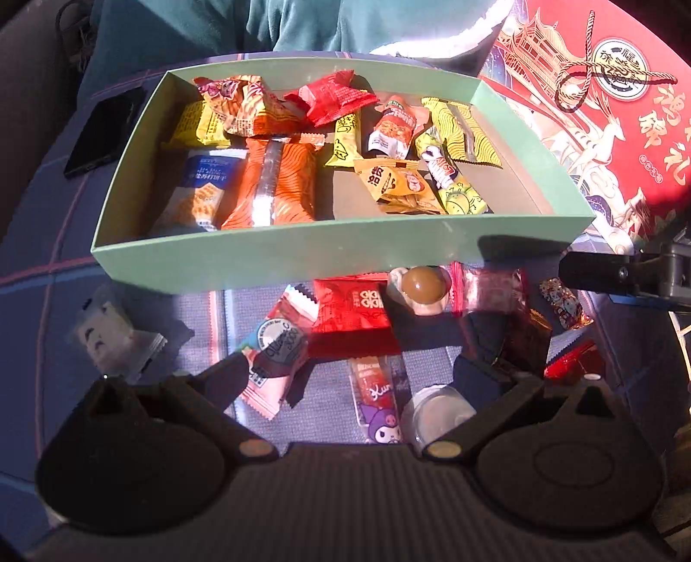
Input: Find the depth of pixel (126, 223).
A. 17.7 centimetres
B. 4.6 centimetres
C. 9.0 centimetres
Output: A. 17.7 centimetres
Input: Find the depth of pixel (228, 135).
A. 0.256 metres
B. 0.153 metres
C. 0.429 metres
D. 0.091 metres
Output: A. 0.256 metres
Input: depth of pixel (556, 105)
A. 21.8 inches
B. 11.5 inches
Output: B. 11.5 inches
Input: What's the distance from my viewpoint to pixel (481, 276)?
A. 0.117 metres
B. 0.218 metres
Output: B. 0.218 metres
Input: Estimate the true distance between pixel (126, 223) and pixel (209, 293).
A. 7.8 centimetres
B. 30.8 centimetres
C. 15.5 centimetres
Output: A. 7.8 centimetres
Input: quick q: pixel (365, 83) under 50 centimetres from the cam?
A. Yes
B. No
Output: A. Yes
